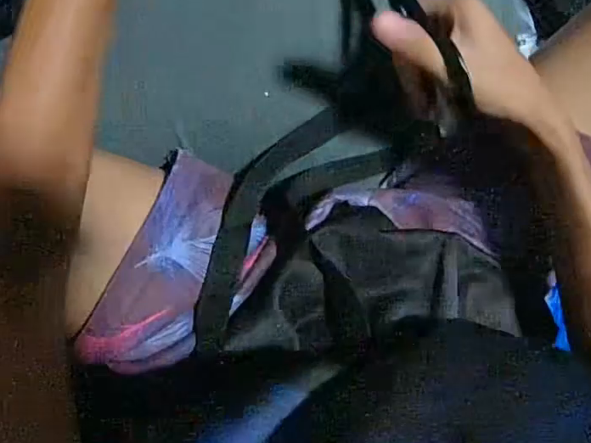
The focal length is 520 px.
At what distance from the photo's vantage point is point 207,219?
36.3 centimetres

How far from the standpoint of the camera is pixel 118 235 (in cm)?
32.8

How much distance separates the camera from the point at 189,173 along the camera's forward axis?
36.6 centimetres

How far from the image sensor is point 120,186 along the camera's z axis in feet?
1.167

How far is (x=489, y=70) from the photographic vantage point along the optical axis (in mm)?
287

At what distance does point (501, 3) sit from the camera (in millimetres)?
365

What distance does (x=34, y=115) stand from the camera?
229mm
